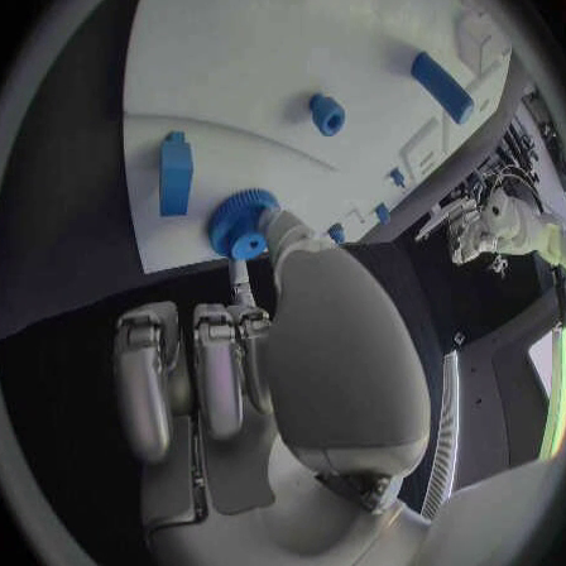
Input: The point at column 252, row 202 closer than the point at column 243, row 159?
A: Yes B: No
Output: B
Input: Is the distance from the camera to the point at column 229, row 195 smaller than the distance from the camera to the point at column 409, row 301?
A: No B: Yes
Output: B
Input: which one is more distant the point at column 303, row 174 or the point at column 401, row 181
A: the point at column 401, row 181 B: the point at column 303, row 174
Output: A
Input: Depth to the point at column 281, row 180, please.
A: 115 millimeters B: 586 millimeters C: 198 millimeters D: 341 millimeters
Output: A
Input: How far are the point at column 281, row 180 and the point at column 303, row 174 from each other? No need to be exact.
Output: 19 millimeters.
